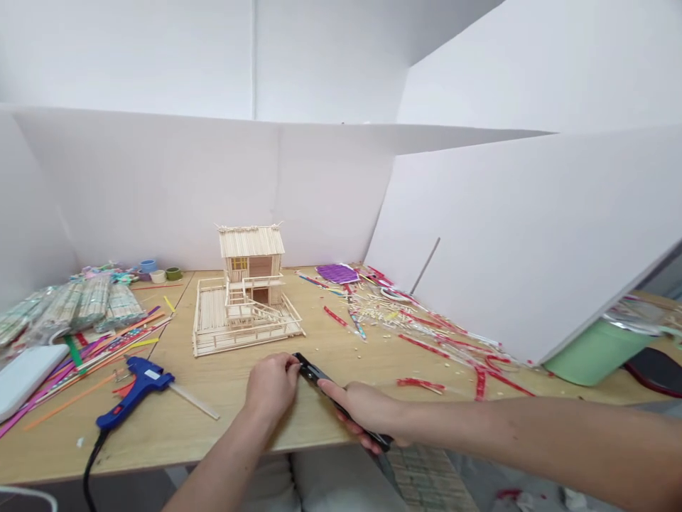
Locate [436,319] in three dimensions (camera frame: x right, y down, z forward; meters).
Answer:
(0.227, 0.214, 0.663)

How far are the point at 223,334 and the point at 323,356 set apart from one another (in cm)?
21.0

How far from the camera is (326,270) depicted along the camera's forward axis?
862 millimetres

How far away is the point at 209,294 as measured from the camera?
56.4cm

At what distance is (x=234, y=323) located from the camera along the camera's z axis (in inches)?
17.37

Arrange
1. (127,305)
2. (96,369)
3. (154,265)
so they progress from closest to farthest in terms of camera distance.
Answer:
(96,369), (127,305), (154,265)

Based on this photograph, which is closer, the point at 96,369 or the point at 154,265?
the point at 96,369

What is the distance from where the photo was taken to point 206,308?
1.674ft

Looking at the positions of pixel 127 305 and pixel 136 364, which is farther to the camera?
pixel 127 305

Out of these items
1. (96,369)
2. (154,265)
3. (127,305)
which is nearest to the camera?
(96,369)

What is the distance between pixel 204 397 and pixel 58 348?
12.38 inches

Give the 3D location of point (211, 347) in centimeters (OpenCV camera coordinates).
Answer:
(-25.9, 24.9, 40.0)

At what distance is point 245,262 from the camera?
504 mm

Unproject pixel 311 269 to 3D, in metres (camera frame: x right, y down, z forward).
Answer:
(-0.115, 0.071, 0.853)

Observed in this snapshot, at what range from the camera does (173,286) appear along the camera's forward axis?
58.8 centimetres

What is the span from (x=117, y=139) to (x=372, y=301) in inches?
37.85

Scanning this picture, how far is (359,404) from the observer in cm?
30.4

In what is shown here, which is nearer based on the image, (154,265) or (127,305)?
(127,305)

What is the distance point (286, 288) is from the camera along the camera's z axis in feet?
2.295

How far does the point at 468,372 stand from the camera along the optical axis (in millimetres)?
503

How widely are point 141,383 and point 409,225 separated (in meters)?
0.918

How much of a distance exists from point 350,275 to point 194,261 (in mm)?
569

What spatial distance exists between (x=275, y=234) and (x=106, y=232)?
1.905 feet
